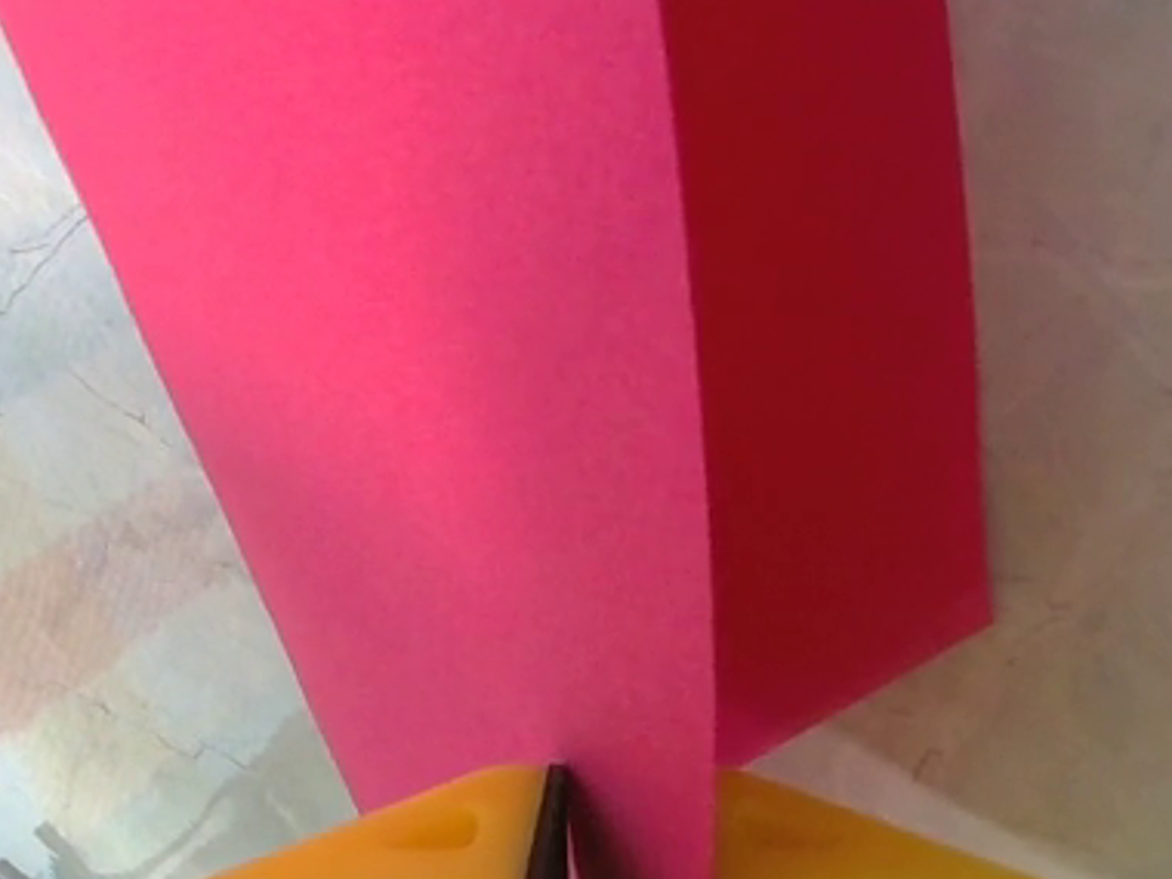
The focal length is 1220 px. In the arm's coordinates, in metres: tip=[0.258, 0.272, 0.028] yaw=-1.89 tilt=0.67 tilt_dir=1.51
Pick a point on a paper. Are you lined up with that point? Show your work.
Paper: pixel (390, 180)
Spot straight below the gripper: (609, 825)
Offset right in the picture ≈ -0.023 m
Offset up in the picture ≈ 0.045 m
Picture right, in the arm's axes = (cos(yaw), sin(yaw)) = (cos(-1.89), sin(-1.89)) = (-0.314, -0.949)
Picture up, in the arm's axes = (-sin(yaw), cos(yaw)) = (0.949, -0.314)
Move = offset right × picture right + offset up × picture up = -0.023 × (-0.314, -0.949) + 0.045 × (0.949, -0.314) = (0.050, 0.008) m
Target = tip + move = (0.258, 0.272) + (0.050, 0.008) = (0.308, 0.280) m
Length of the move = √(0.050² + 0.008²) = 0.051 m
Lined up (within 0.02 m)? 0.051 ≥ 0.02, so no
